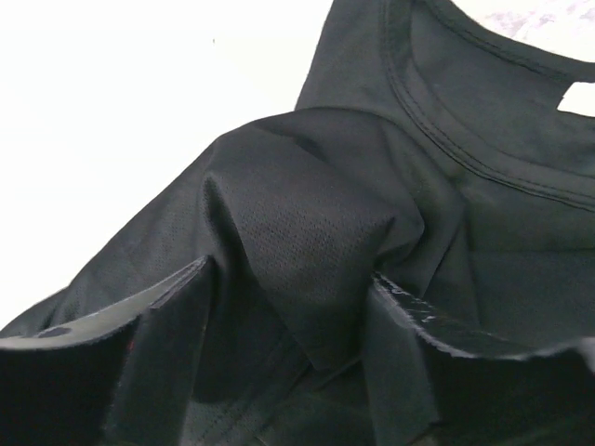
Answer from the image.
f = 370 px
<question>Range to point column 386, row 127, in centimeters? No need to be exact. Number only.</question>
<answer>16</answer>
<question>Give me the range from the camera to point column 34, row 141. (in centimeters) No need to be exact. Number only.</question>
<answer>19</answer>
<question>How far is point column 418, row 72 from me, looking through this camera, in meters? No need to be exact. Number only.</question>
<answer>0.17</answer>
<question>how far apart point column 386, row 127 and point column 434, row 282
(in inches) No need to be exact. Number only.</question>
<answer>3</answer>
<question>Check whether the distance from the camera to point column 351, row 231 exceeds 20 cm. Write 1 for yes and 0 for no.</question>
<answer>0</answer>
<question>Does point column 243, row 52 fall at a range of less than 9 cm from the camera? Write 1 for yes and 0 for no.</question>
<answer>0</answer>
